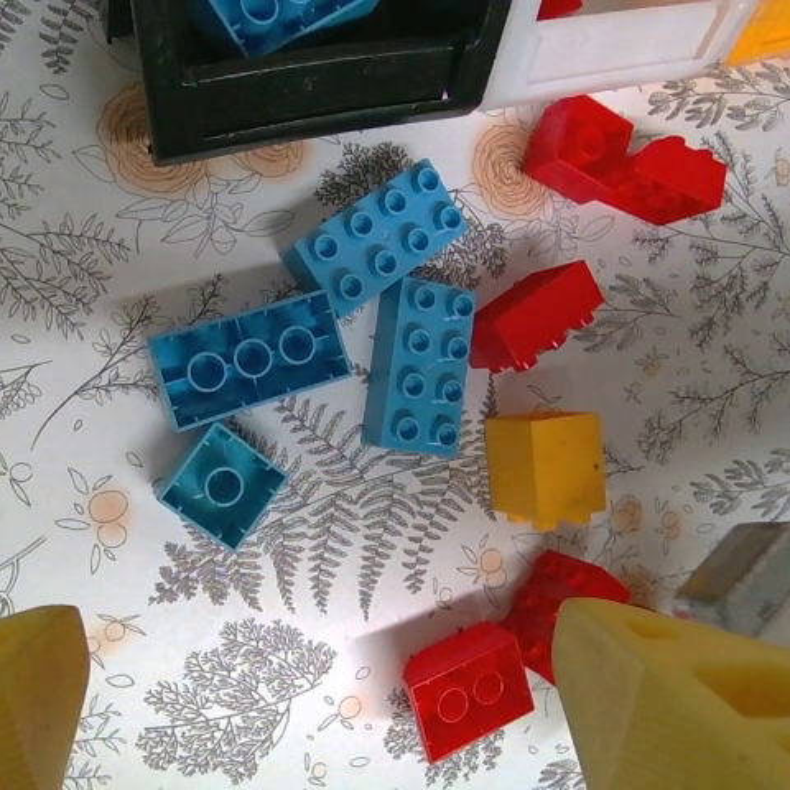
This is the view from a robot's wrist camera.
<question>For someone opposite the camera, to bring the blue lego at pixel column 224, row 486 closer to the blue brick at pixel column 374, row 242, should I say move it to your right or left?</question>
<answer>left</answer>
<question>If the image were rotated 90 degrees clockwise, would the blue brick at pixel column 374, row 242 be above or below the blue lego at pixel column 224, row 486?</question>
<answer>below</answer>
<question>Do you agree or disagree: the gripper isn't to the right of the red lego at pixel column 469, row 687 in the wrist camera image.</question>
<answer>agree</answer>
